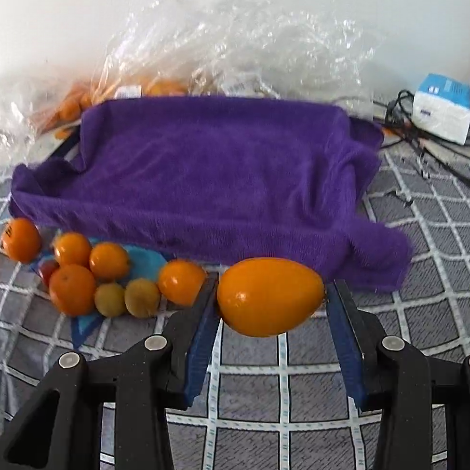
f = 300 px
<question>Please work out how wide the egg-shaped orange fruit is. [mm] Leave out the unit.</question>
<answer>40</answer>
<question>What's the 3D distance the purple towel located at (x=215, y=182) to the egg-shaped orange fruit located at (x=271, y=296) in mm? Leave out the unit.</question>
<answer>199</answer>
<question>Tell me how far into the scene the egg-shaped orange fruit sits, measured from the camera. [mm] Leave out the unit.</question>
<answer>99</answer>
